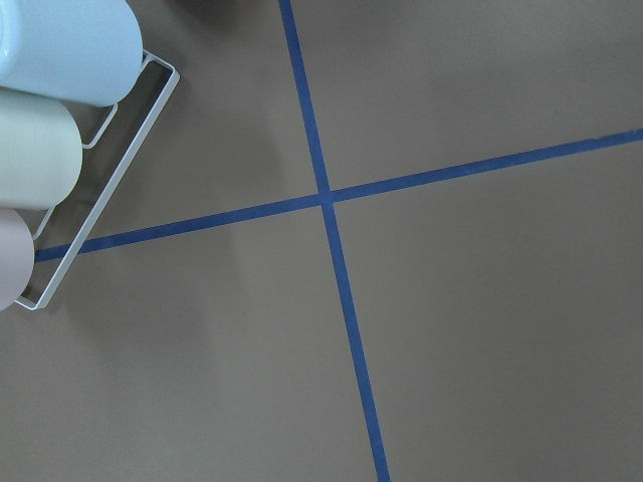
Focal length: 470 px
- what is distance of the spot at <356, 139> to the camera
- 391 mm
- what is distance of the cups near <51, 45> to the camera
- 252 mm
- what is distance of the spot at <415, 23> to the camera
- 395 mm
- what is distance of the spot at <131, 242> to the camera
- 386 mm
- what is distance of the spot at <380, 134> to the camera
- 391 mm
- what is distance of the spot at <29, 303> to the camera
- 377 mm
